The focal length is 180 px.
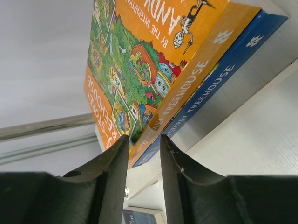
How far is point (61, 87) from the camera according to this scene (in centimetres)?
49.9

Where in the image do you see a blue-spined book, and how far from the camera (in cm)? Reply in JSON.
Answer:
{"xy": [219, 77], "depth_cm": 11.4}

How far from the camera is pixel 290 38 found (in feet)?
0.45

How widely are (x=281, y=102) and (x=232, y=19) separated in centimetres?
11.0

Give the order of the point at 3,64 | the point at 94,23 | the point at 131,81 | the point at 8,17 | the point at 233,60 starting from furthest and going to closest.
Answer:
the point at 3,64, the point at 8,17, the point at 94,23, the point at 131,81, the point at 233,60

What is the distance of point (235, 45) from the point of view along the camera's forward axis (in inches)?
3.58

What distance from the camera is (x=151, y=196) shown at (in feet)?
1.28

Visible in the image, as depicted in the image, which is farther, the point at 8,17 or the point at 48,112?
the point at 48,112

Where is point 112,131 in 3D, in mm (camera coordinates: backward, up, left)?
(-186, -18, 37)

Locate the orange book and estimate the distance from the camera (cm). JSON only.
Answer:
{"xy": [140, 70], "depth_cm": 12.1}

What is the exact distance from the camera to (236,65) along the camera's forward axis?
0.11 m

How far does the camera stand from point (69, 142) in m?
0.72

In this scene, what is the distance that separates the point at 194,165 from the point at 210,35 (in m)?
0.06

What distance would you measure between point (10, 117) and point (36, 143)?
0.18 meters

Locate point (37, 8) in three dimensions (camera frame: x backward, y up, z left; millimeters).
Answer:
(-322, 188, 199)

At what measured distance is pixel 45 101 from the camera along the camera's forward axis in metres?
0.51

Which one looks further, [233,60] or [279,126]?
[279,126]

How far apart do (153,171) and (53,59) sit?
1.169 feet

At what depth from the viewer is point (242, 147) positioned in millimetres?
185
